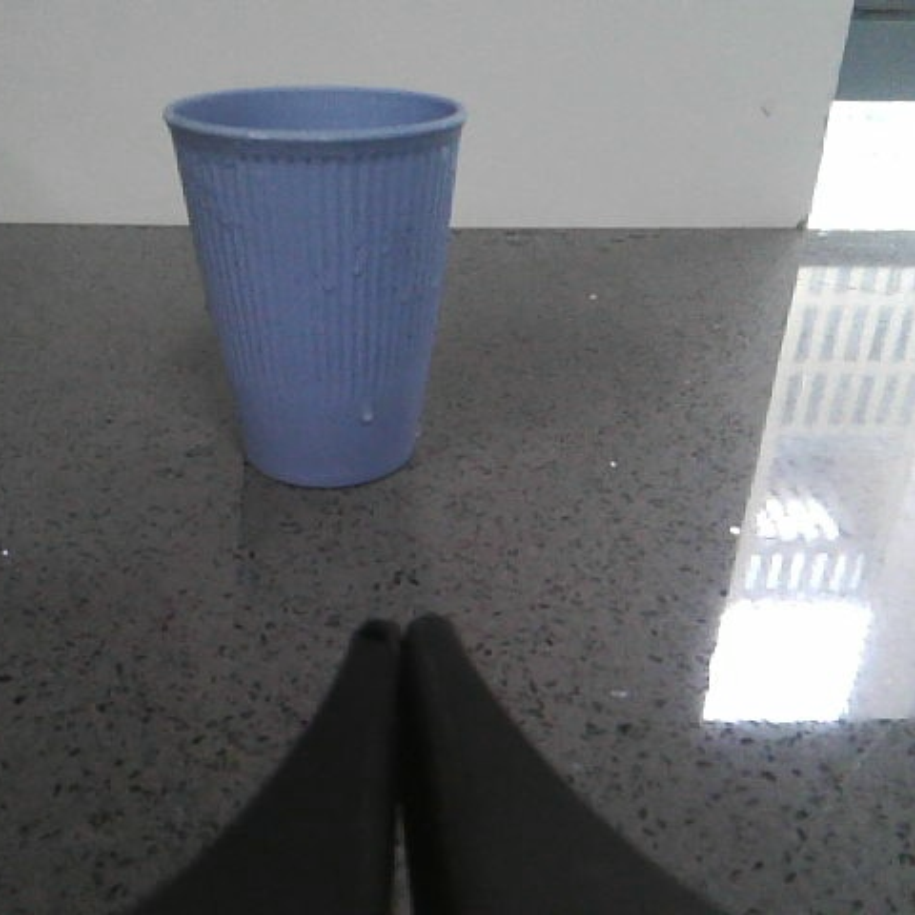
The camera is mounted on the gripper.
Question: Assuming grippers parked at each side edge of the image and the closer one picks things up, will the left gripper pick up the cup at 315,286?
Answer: yes

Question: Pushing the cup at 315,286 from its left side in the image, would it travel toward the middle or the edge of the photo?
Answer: the middle

